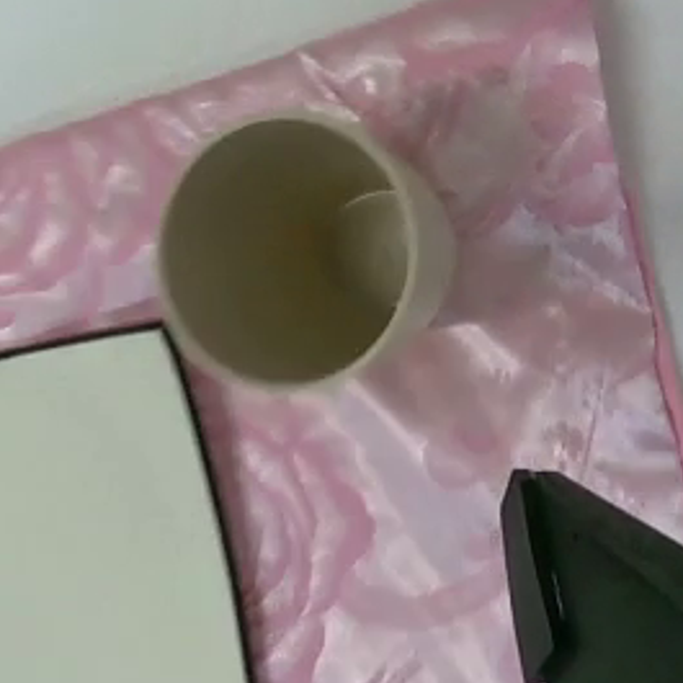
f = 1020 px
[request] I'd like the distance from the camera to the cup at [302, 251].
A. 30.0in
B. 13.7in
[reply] B
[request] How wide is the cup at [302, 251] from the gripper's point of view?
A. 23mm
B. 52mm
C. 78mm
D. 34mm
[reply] C
